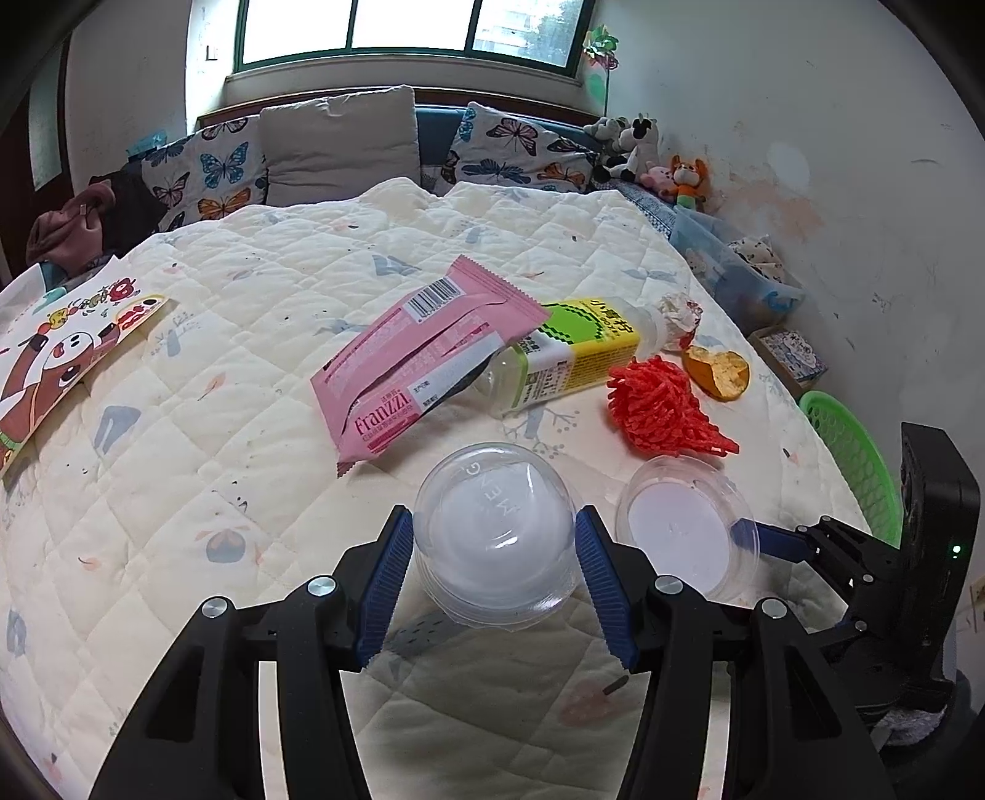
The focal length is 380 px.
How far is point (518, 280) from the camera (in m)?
0.338
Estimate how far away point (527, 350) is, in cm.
20.4
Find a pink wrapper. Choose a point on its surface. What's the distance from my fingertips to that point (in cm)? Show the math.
Where the fingertips would meet: at (490, 517), depth ≈ 13.1 cm
Pink wrapper: at (442, 328), depth ≈ 18.5 cm
Forward = object depth − fingertip depth = 18.5 − 13.1 = 5.4 cm
Right of the fingertips ≈ -2.4 cm
Down from the fingertips ≈ -8.0 cm
Total distance = √(forward² + right² + down²) = √(5.4² + (-2.4)² + (-8.0)²) = 9.9 cm
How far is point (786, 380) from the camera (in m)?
0.745
